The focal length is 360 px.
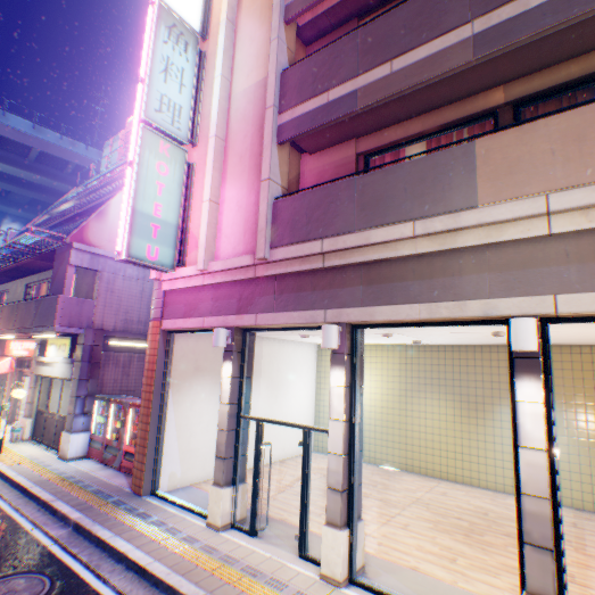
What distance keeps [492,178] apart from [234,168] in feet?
19.7

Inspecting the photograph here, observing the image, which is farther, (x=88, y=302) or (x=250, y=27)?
(x=88, y=302)

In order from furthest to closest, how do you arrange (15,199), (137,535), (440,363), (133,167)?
1. (15,199)
2. (440,363)
3. (133,167)
4. (137,535)

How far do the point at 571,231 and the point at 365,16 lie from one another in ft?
24.9

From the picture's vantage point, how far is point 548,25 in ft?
16.9

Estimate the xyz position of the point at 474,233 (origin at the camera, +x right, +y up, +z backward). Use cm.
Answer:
(259, 93, -534)

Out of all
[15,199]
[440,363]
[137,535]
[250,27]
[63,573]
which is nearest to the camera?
[63,573]

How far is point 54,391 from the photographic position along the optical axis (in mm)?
15277

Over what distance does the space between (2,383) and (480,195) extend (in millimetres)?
23561

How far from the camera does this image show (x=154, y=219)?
8934 mm

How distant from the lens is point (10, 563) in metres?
6.28

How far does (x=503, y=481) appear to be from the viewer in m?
10.9

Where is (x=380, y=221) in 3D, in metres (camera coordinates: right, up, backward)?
(1.41, 1.29, -6.21)

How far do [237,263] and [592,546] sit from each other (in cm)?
965

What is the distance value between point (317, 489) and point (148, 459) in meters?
4.71

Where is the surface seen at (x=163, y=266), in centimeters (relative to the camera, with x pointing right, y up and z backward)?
(-333, 76, -904)

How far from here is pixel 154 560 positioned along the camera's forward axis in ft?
20.4

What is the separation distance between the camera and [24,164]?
40231 mm

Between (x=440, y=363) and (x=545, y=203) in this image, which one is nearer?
(x=545, y=203)

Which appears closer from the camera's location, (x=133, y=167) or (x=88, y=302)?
(x=133, y=167)

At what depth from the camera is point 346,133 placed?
829 cm

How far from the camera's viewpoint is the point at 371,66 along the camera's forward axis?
22.7 feet

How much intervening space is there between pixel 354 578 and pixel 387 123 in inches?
339
